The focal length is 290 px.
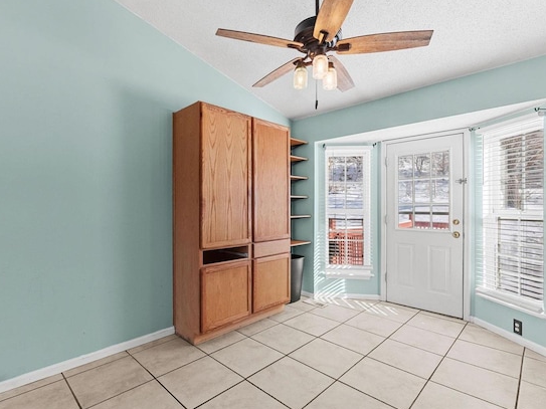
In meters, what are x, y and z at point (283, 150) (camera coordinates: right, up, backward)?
(0.11, 0.64, -3.39)

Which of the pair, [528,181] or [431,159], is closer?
[528,181]

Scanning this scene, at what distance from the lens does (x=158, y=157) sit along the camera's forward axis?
2.78 metres

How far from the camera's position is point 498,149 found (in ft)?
9.99

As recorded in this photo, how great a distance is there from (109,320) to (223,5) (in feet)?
9.26

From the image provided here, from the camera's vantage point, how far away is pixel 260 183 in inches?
122

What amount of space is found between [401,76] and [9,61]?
336 cm

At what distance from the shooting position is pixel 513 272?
9.43 feet

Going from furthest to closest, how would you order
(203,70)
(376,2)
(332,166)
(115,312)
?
(332,166), (203,70), (115,312), (376,2)

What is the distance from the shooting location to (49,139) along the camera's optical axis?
212 cm

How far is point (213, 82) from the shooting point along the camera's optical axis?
3231 mm

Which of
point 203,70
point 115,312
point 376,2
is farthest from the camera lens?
point 203,70

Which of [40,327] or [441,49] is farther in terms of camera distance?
[441,49]

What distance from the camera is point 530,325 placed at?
2.65 metres

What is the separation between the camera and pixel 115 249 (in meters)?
2.48

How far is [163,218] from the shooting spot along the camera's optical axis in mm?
2811

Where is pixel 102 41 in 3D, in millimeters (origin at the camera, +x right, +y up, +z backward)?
(-1480, 1408, -2399)

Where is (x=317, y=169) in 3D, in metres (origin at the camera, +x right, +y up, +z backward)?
(0.63, 0.50, -4.11)

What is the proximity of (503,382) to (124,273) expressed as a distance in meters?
3.11

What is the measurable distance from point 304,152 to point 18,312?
354 cm

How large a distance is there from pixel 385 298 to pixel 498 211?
169 cm

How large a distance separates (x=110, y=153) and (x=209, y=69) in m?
1.48

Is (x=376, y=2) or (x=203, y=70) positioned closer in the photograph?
(x=376, y=2)
